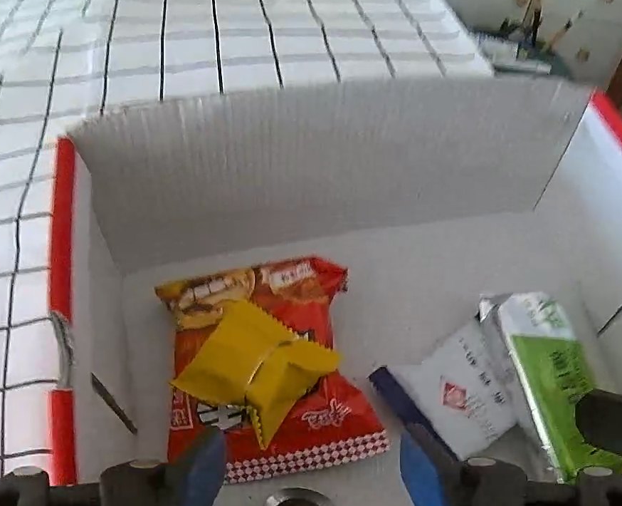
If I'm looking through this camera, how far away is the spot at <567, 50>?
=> ~33.8 in.
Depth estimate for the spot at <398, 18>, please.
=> ~19.4 in.
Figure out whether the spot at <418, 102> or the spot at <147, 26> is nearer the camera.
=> The spot at <418, 102>.
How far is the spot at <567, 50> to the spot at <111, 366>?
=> ~37.6 in.
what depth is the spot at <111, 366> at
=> ~8.7 in.
